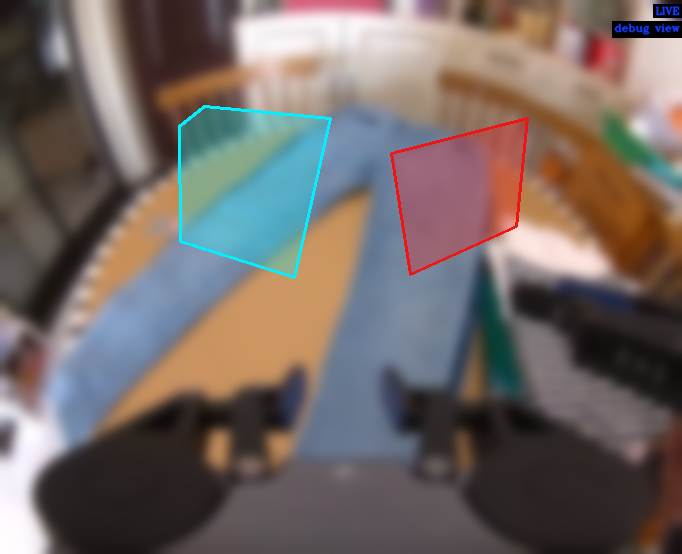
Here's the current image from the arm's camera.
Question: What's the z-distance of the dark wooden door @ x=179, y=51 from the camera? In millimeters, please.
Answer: It's about 1357 mm away.

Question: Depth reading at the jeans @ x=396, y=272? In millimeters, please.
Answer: 398 mm.

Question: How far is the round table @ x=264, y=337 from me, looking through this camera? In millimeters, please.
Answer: Estimated at 345 mm.

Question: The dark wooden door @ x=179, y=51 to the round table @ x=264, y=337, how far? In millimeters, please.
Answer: 2101 mm

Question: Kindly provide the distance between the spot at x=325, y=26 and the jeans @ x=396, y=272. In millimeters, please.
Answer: Roughly 1162 mm in a straight line.

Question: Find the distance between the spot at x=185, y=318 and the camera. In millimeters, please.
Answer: The depth is 349 mm.

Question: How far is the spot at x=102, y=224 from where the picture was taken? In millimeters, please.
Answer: About 1659 mm from the camera.

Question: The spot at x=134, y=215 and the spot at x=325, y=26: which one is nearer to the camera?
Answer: The spot at x=134, y=215.

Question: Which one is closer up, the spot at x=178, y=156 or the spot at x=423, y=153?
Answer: It looks like the spot at x=423, y=153 is nearer.

